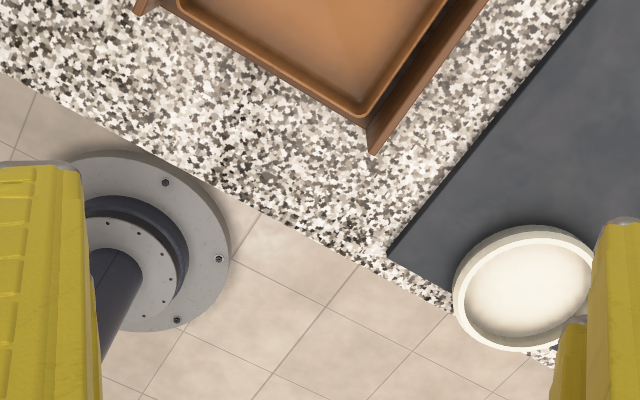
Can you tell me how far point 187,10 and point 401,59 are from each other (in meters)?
0.173

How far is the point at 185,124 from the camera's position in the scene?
1.727 feet

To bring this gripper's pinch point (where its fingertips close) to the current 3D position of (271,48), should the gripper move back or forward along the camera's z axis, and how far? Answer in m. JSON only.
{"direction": "forward", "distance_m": 0.335}

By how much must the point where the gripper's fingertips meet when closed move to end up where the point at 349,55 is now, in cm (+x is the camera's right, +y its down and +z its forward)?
(2.1, -13.9, 33.7)

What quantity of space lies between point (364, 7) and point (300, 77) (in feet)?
0.252

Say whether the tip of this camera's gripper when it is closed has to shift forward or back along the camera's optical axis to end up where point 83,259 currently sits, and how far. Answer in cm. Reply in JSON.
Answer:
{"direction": "back", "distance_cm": 4.5}

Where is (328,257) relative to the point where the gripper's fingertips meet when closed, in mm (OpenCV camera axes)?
(19, 138, 1374)

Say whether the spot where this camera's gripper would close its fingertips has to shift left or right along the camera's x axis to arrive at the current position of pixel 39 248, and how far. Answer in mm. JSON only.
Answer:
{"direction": "left", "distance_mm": 54}

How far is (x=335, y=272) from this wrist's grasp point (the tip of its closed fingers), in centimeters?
140.8

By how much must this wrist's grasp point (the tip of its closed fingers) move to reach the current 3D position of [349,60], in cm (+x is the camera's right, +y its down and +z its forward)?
(2.1, -13.5, 33.9)

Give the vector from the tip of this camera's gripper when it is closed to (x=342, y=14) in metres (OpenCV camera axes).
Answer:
(0.014, -0.168, 0.322)

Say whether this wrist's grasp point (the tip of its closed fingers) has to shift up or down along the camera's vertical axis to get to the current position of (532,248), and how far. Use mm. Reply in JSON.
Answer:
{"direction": "down", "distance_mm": 32}

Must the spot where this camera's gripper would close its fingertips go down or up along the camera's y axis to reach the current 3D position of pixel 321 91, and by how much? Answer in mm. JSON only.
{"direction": "up", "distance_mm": 106}

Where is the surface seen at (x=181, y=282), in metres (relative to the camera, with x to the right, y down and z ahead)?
(-0.353, 0.210, 1.448)

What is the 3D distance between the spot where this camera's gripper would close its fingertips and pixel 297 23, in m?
0.365

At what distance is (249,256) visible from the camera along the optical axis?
1525 millimetres

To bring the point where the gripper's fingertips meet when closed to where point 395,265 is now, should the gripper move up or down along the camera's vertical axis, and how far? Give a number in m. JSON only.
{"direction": "down", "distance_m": 0.053}

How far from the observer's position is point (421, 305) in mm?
1587

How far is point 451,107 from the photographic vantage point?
0.512m

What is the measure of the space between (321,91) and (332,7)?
68 millimetres
